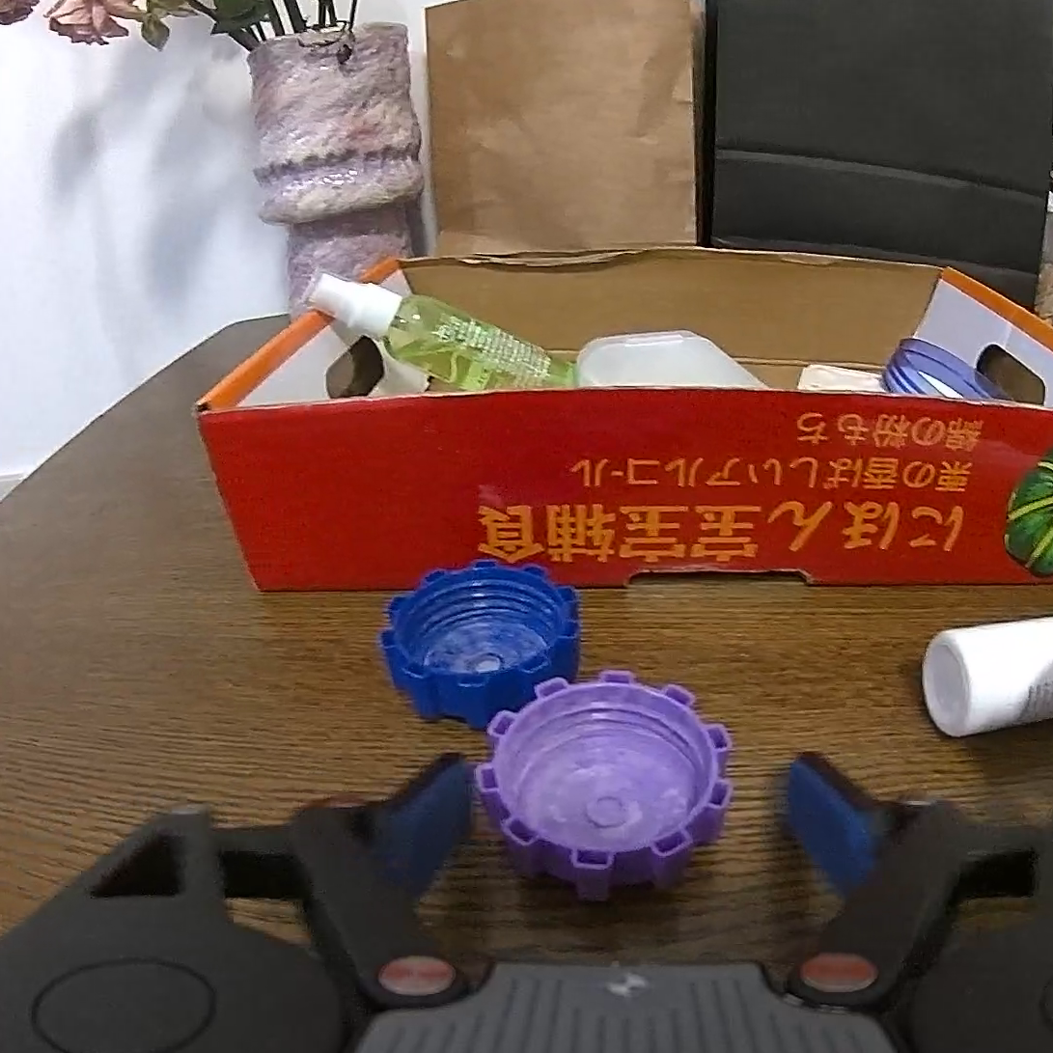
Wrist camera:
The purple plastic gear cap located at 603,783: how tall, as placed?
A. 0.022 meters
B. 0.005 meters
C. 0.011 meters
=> A.
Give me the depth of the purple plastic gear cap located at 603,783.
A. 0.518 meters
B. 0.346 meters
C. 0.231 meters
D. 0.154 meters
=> D.
